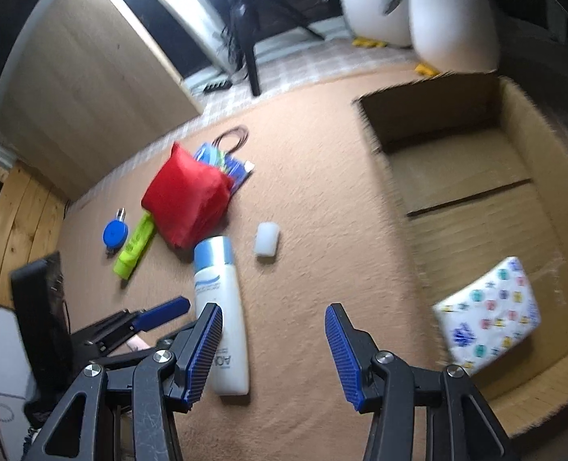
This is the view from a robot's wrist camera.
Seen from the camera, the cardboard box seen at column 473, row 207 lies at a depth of 16.3 centimeters.
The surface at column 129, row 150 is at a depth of 44.4 centimeters.
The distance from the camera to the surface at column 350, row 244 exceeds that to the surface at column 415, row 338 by 5.0 centimeters.
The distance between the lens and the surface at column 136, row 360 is 12.4 centimeters.
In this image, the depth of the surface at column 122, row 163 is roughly 47.2 centimeters.
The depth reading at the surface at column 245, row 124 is 32.1 centimeters.
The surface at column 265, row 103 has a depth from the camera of 32.4 centimeters.
